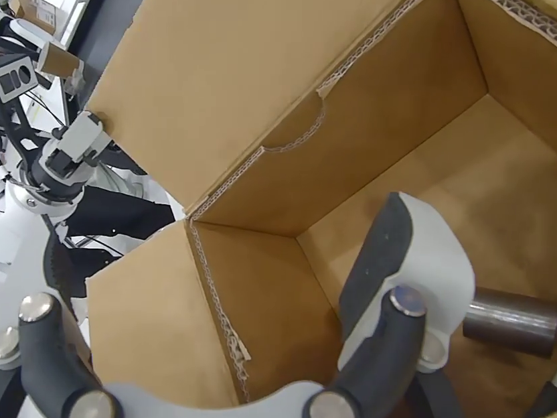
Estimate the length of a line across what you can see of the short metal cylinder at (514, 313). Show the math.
Physical span ≈ 3.6 cm
Opposite edges: (505, 348), (519, 294)
Span in pixels = sqrt((519 - 505)^2 + (348 - 294)^2) = 56 px
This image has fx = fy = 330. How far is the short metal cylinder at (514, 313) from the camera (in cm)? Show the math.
Distance from the camera = focal length * physical span / span in pixels = 330 * 3.6 / 56 = 21.2 cm
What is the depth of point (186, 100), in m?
0.235
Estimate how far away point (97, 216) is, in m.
0.945
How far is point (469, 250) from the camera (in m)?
0.250
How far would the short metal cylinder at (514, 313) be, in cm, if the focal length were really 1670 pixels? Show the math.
Distance from the camera = focal length * physical span / span in pixels = 1670 * 3.6 / 56 = 107.4 cm
